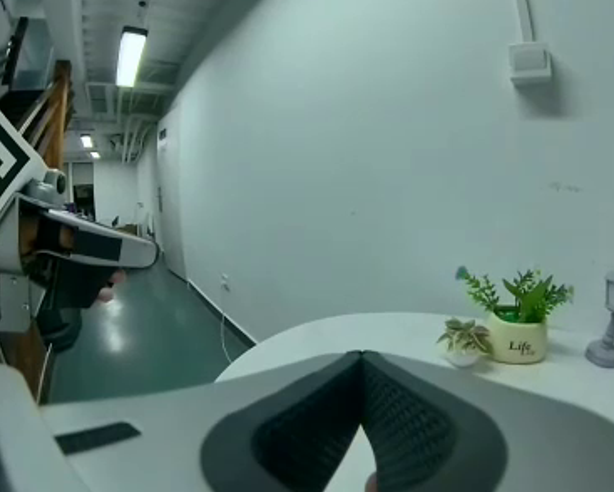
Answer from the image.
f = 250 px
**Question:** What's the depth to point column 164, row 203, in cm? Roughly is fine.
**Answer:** About 333 cm from the camera.

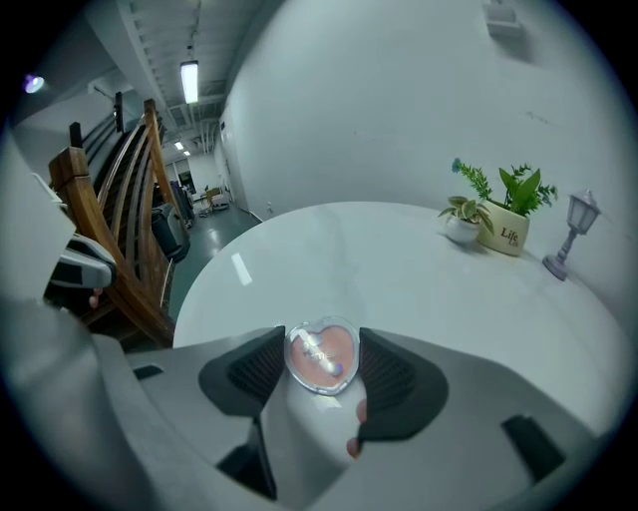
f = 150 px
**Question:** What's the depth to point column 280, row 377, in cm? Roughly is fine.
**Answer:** About 9 cm from the camera.

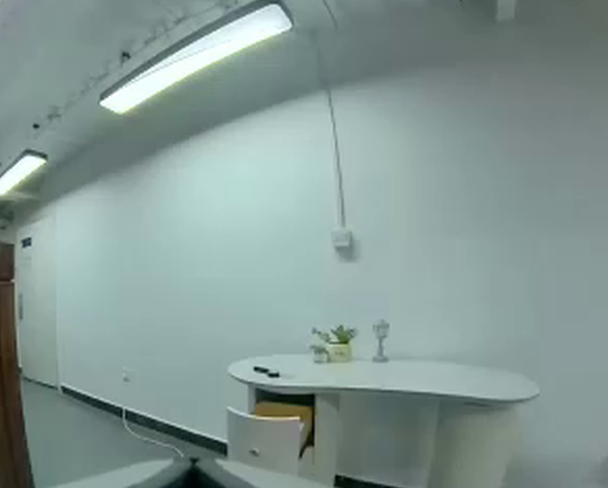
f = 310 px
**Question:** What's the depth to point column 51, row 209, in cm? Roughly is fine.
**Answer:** About 292 cm from the camera.

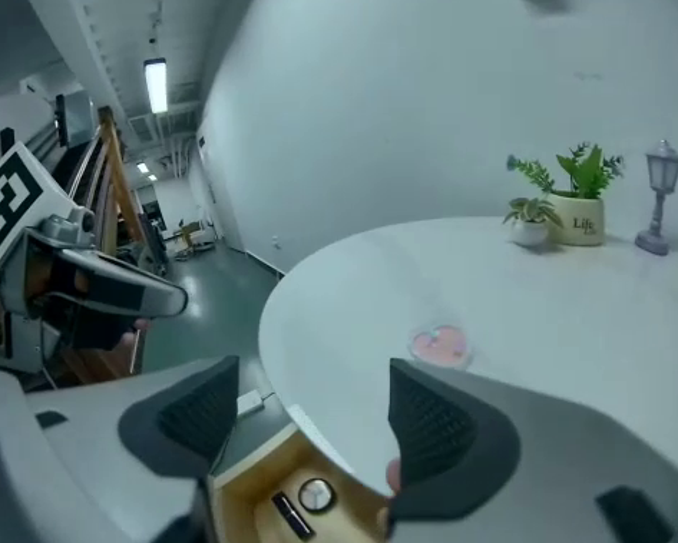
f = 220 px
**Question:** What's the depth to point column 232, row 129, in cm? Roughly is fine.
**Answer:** About 164 cm from the camera.

